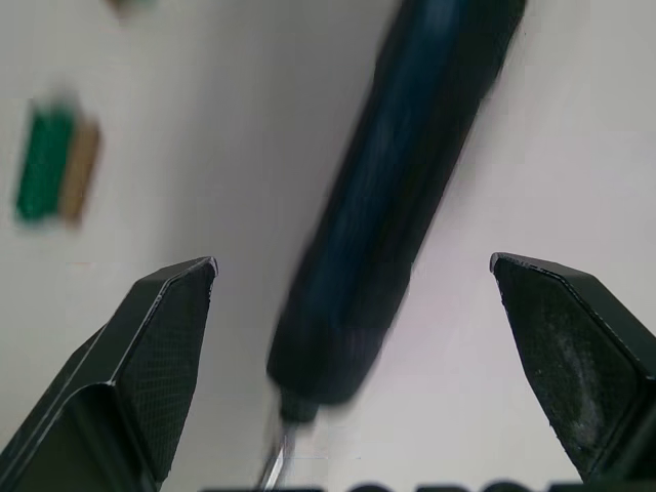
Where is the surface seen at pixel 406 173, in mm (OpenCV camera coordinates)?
(23, -20, 119)

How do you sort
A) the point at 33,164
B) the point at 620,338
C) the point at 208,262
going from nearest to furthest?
the point at 620,338, the point at 208,262, the point at 33,164

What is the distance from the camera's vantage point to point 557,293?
75mm

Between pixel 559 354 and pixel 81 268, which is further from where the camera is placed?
pixel 81 268

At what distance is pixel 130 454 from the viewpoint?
2.46 inches

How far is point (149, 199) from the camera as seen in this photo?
0.525 ft

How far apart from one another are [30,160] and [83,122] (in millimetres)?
25

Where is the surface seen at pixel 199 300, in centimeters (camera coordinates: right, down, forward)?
(-3.0, 1.3, 9.2)

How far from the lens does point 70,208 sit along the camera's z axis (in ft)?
0.53

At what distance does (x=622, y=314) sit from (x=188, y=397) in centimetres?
8.2

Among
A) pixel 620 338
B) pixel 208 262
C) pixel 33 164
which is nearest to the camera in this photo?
pixel 620 338

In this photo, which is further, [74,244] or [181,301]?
[74,244]

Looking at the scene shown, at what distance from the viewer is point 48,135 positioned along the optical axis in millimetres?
154

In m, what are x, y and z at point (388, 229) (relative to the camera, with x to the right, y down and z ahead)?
(0.018, -0.004, 0.120)

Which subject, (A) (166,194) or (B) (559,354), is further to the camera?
(A) (166,194)

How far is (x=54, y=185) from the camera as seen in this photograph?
6.30 inches

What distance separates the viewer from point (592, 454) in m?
0.07

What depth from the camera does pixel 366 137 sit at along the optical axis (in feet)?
0.40

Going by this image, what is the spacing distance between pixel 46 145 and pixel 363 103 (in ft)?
0.41

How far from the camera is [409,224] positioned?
12.2cm

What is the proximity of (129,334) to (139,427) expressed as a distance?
0.01m

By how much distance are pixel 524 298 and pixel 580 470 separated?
0.109 ft

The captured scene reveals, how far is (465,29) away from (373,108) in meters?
0.03
